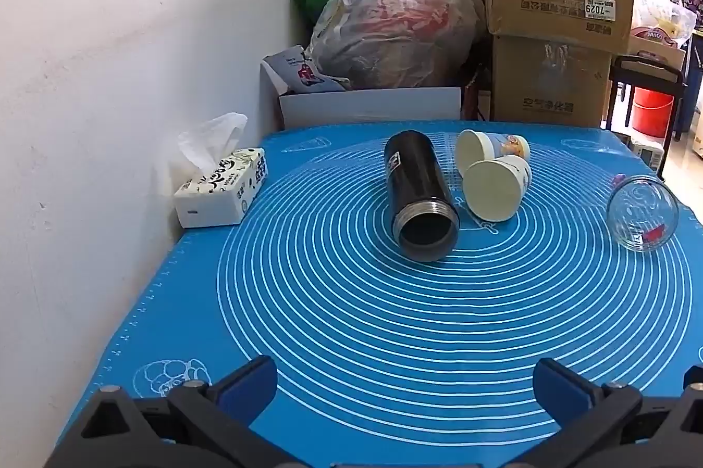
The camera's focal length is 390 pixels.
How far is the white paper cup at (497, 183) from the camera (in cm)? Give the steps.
True size ≈ 6.9 cm
Edges: (492, 159), (505, 220)
Size in the image = √((505 − 492)² + (220 − 159)²) = 62 px
Depth = focal length × true size ÷ size in the image = 390 × 6.9 ÷ 62 = 43.4 cm
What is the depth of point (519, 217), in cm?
44.1
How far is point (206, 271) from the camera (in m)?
0.386
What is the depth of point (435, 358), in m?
0.292
